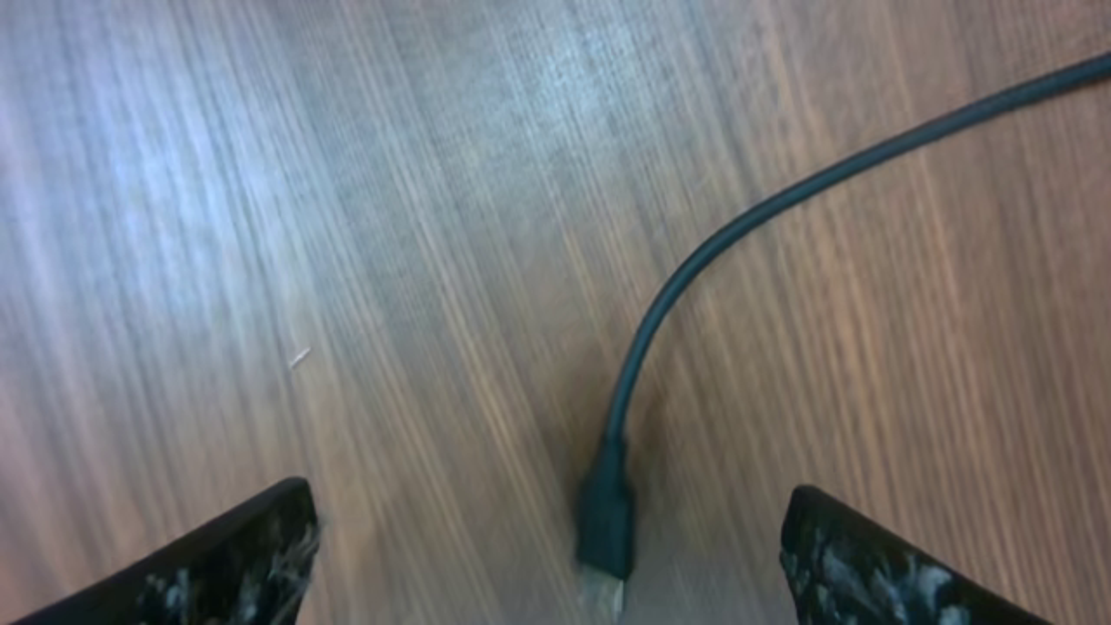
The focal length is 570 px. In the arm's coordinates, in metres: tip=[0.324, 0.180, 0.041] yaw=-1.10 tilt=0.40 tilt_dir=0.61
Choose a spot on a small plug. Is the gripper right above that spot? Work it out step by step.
Small plug: at (603, 514)
Where the gripper would land: (565, 429)
Offset right in the picture ≈ 0.010 m
Offset up in the picture ≈ -0.022 m
Picture right, in the arm's axes = (cos(yaw), sin(yaw)) = (cos(-1.10), sin(-1.10)) = (0.454, -0.891)
Picture up, in the arm's axes = (-sin(yaw), cos(yaw)) = (0.891, 0.454)
Move = offset right * picture right + offset up * picture up = 0.010 * (0.454, -0.891) + (-0.022) * (0.891, 0.454) = (-0.015, -0.019) m
New position = tip + move = (0.324, 0.180) + (-0.015, -0.019) = (0.309, 0.161) m
Distance to move = sqrt((-0.015)^2 + (-0.019)^2) = 0.024 m
Lined up (within 0.02 m)? 0.024 >= 0.02, so no
